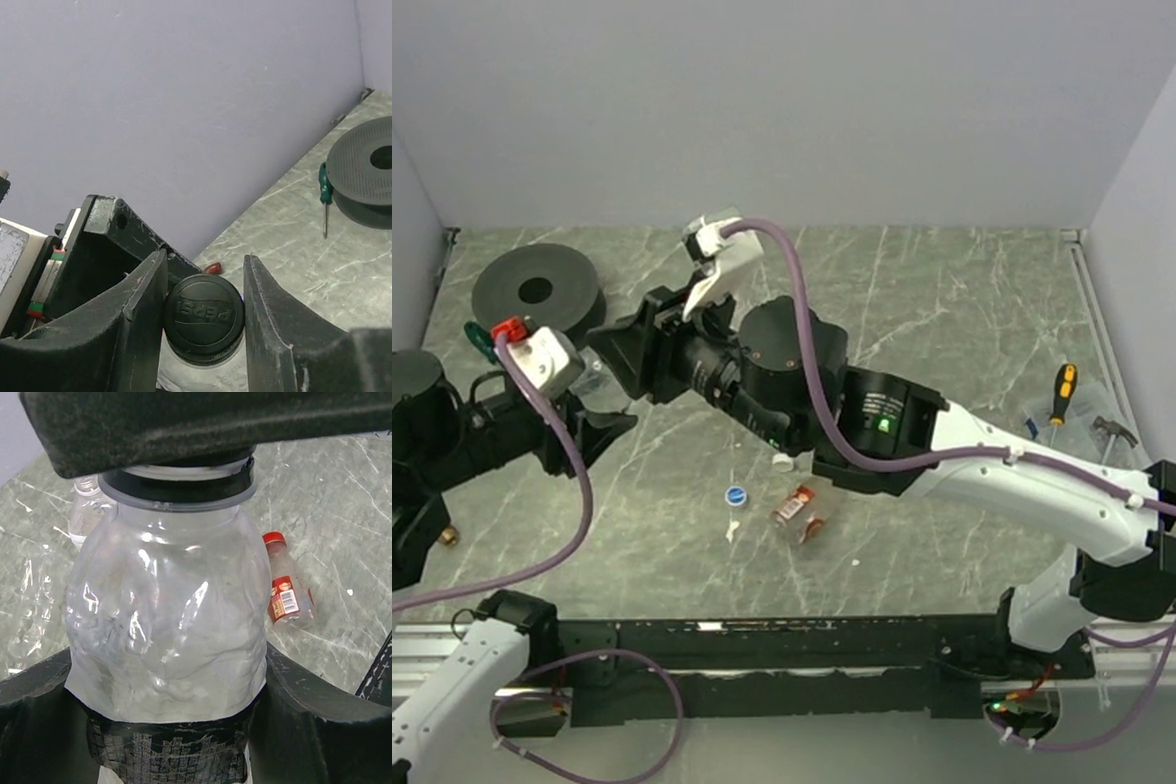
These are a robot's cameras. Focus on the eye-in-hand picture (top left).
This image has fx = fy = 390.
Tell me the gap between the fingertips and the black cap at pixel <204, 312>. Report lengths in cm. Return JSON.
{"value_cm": 2.1}

